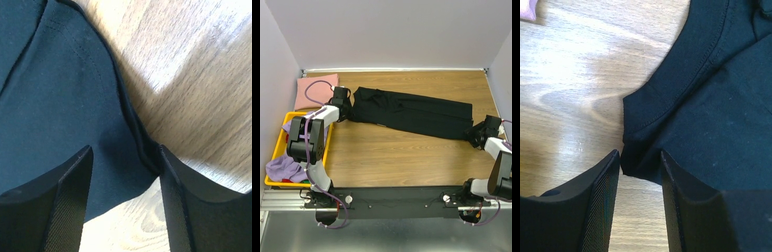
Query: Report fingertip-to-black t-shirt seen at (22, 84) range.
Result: 11.3 centimetres
